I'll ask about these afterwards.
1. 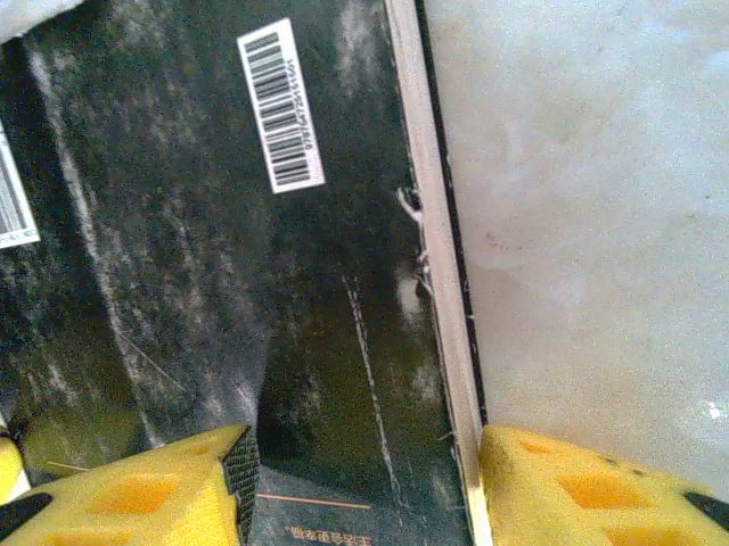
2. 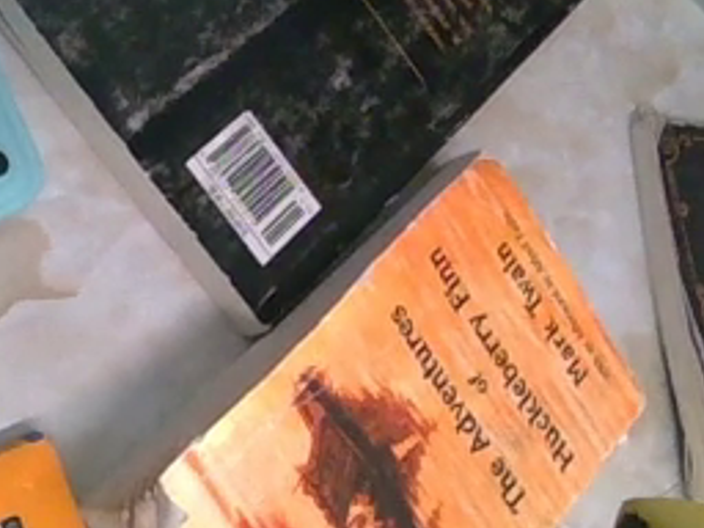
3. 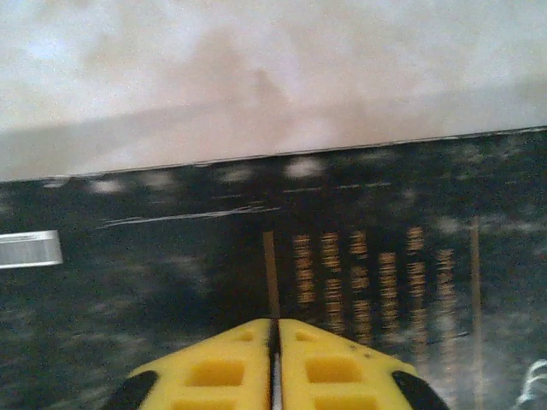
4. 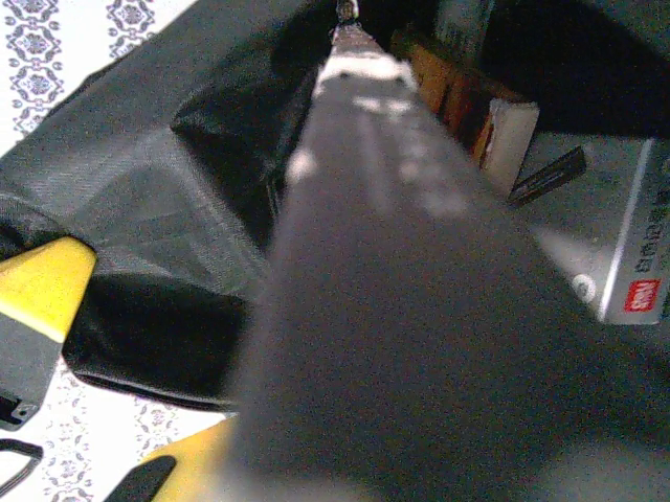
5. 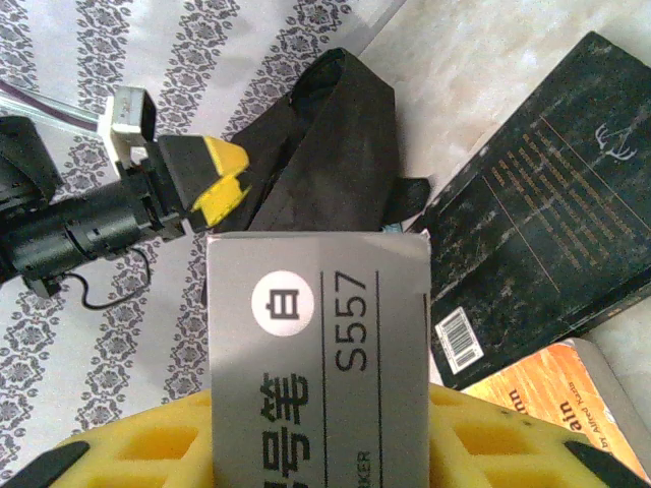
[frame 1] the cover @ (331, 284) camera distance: 89 millimetres
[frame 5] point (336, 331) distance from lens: 64 millimetres
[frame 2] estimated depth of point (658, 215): 430 millimetres
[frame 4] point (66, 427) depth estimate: 639 millimetres
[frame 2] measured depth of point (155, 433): 304 millimetres
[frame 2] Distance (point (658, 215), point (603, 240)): 26 millimetres
